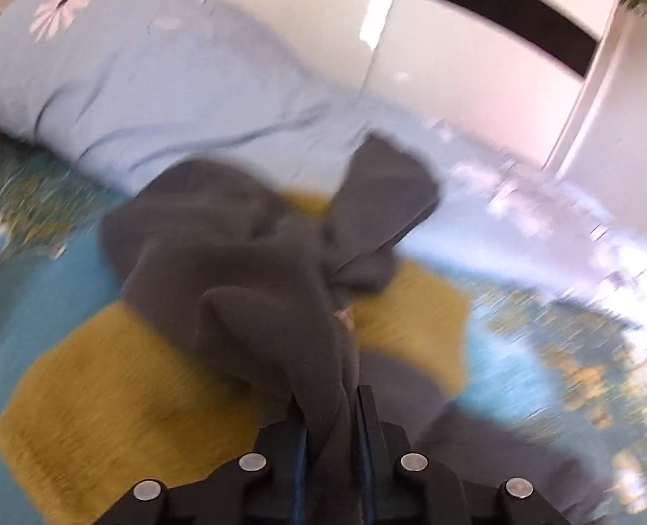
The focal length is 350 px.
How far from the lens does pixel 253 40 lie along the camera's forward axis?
1.863 ft

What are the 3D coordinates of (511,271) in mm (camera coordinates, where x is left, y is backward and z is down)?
(-266, -443, 6)

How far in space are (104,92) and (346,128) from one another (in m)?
0.398

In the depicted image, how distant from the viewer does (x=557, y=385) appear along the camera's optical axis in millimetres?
311

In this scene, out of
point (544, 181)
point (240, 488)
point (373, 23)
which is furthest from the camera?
point (373, 23)

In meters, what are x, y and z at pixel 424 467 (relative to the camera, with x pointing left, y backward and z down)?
(-0.025, -0.071, 0.049)

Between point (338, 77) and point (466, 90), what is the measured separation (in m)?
0.545

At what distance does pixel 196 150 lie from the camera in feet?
1.367

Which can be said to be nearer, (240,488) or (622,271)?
(240,488)

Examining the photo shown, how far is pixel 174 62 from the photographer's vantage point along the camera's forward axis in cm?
42.1

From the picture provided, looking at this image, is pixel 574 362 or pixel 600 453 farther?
pixel 574 362

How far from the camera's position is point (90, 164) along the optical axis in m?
0.415

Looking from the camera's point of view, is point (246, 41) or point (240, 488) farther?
point (246, 41)

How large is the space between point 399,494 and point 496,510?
0.083ft

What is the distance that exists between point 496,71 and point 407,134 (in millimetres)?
955

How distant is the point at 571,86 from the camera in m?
1.149

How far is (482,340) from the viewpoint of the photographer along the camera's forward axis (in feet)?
1.110

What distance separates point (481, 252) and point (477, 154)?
1.352ft

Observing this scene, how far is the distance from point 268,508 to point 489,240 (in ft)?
1.520

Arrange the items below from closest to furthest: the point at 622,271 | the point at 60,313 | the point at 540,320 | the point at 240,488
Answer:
the point at 240,488 < the point at 60,313 < the point at 540,320 < the point at 622,271

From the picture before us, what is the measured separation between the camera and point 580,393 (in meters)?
0.307

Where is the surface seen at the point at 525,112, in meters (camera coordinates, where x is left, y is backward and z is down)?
(-0.903, -1.284, -0.714)

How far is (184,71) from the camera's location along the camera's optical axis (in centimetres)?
42.8
